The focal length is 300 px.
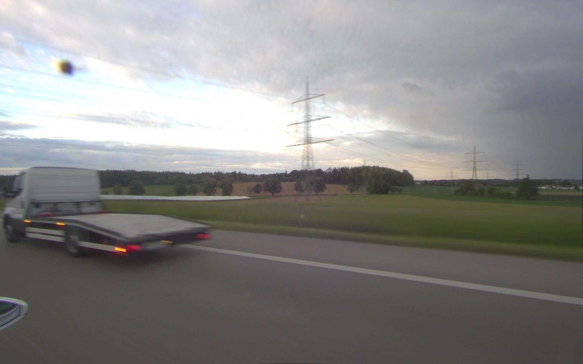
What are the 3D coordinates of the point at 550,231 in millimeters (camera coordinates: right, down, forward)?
(7390, 1214, 8515)

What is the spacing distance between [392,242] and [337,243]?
5.04 feet

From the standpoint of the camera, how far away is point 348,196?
61.2 feet

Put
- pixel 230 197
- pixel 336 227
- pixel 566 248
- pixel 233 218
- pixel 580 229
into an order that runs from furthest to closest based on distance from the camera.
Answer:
pixel 230 197 > pixel 233 218 > pixel 336 227 > pixel 580 229 > pixel 566 248

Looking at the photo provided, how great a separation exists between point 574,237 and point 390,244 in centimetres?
468

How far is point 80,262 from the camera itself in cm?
627

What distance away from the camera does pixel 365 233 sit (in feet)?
35.3

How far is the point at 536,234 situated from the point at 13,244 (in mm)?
14697

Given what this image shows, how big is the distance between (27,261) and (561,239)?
12928 millimetres

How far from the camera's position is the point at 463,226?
30.5 ft

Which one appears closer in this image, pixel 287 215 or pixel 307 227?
pixel 307 227

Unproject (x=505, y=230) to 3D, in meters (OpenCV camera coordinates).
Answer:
(6.39, 1.24, 8.90)

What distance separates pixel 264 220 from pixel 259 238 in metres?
3.95

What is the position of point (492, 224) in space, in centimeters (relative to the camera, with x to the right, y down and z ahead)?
(625, 111, 930)

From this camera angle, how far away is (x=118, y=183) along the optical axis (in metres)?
9.29

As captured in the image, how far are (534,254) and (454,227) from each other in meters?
2.58

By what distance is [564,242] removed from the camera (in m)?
7.91

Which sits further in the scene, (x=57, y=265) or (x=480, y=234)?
(x=480, y=234)

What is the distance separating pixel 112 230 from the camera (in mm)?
5673

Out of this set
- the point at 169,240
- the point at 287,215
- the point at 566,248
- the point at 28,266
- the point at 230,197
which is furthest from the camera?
the point at 230,197

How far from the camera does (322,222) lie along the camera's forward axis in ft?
38.9

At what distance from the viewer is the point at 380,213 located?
1222 centimetres

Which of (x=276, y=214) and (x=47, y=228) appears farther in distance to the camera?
(x=276, y=214)
